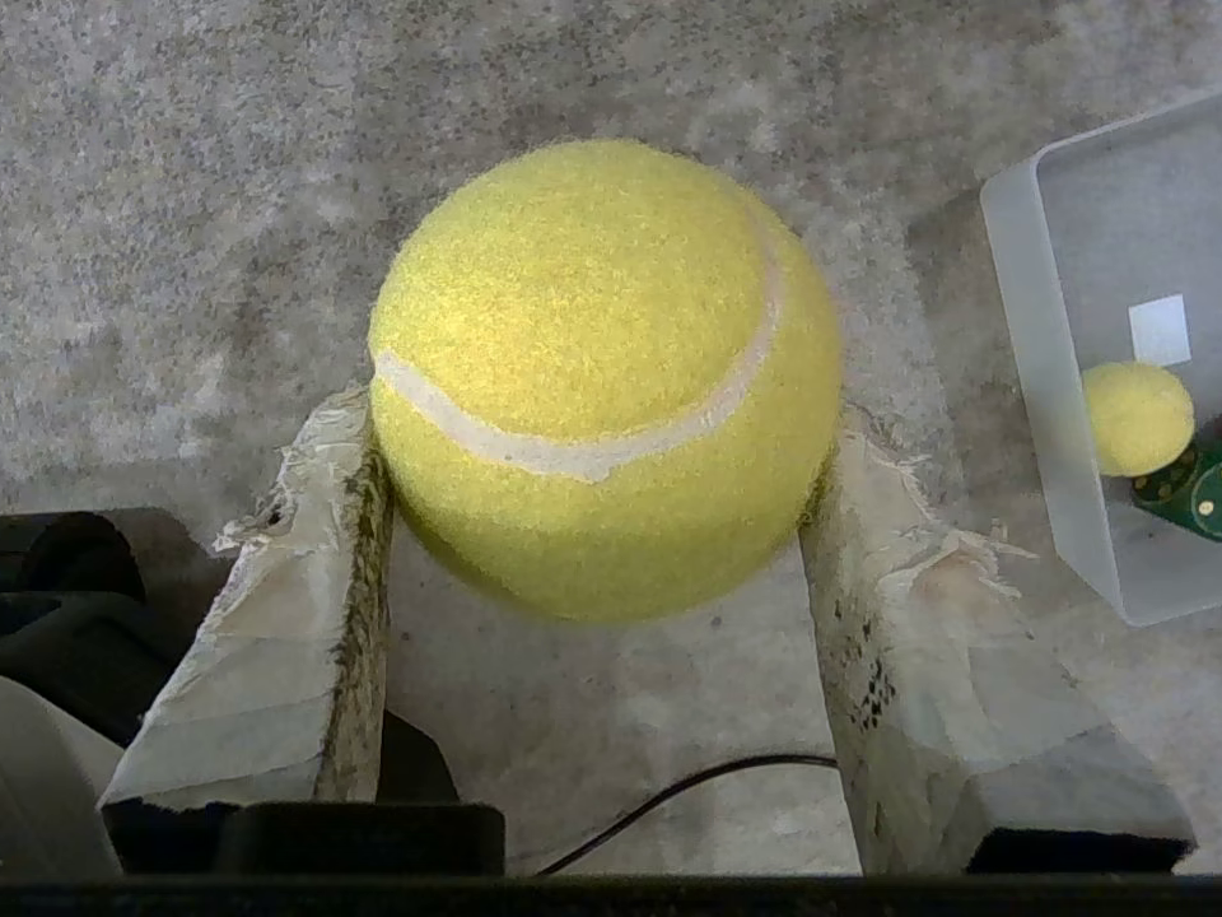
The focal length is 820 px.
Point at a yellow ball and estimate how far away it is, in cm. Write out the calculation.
Pixel: (1139, 409)
Edges: (1131, 361), (1152, 471)
Span in pixels = √((1152 - 1131)² + (471 - 361)²) = 112 px
True span ≈ 6.2 cm
Depth = focal length · true span / span in pixels = 820 · 6.2 / 112 = 45.4 cm
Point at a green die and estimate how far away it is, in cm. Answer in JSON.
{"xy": [1213, 492], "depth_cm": 45.2}
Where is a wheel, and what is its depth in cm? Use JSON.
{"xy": [47, 552], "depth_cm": 47.4}
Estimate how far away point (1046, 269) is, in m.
0.41
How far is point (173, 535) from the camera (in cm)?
56.0
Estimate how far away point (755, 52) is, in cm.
46.8
